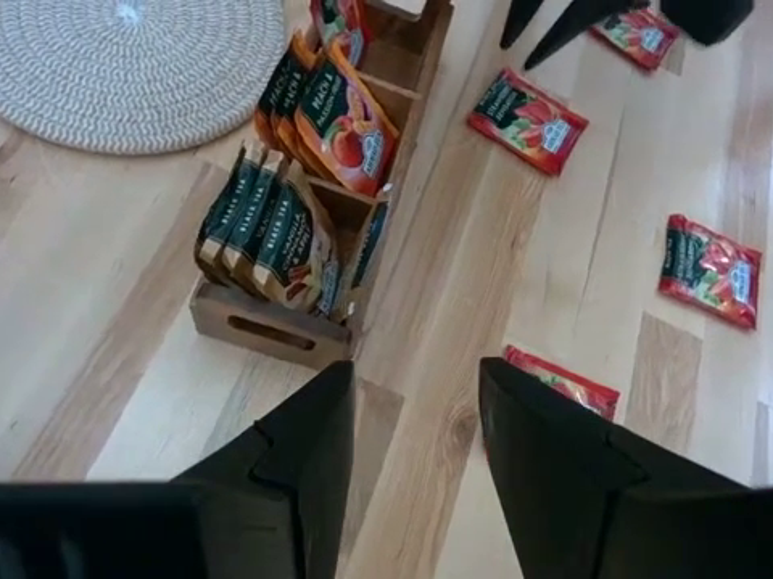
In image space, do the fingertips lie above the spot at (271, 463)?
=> yes
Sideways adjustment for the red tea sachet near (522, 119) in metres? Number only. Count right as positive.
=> +0.095
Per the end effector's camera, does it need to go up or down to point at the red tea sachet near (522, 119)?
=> up
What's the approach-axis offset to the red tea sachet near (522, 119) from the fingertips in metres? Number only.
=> 0.296
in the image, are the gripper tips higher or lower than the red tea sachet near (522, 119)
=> lower
